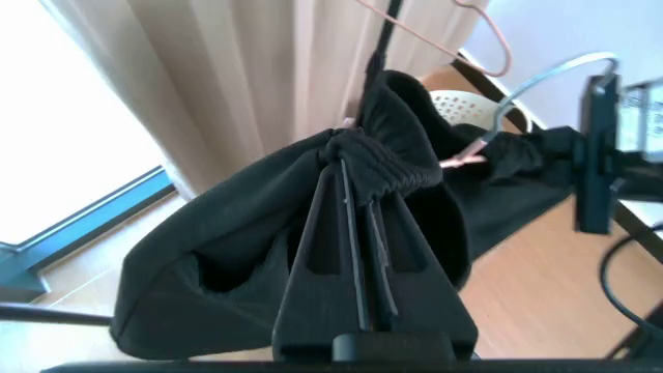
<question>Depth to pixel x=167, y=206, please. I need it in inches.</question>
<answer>around 51.1 in</answer>
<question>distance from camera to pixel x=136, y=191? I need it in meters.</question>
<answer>around 1.272 m</answer>
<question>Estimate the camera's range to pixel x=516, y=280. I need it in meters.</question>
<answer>around 1.273 m</answer>
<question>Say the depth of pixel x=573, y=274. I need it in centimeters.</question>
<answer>around 129.3 cm</answer>
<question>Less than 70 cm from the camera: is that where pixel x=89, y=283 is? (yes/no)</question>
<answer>no</answer>
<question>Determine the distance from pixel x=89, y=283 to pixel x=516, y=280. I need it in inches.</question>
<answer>around 60.7 in</answer>
